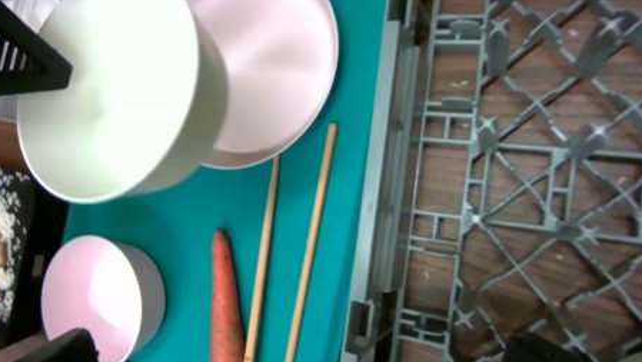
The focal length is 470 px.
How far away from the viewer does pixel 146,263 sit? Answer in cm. 40.8 cm.
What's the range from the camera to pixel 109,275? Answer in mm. 435 mm.
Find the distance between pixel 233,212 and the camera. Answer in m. 0.401 m.
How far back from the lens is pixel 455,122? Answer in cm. 33.5 cm.
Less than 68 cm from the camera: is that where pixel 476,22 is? Yes.
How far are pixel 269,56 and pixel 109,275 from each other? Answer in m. 0.256 m.
